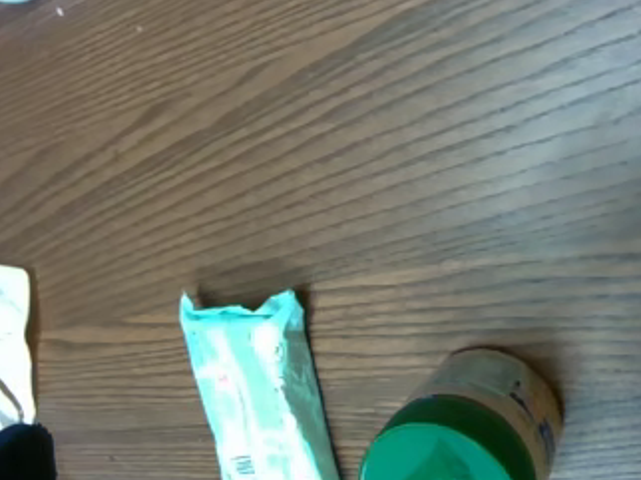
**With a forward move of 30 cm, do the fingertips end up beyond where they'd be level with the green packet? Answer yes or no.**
yes

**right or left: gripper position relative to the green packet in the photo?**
right

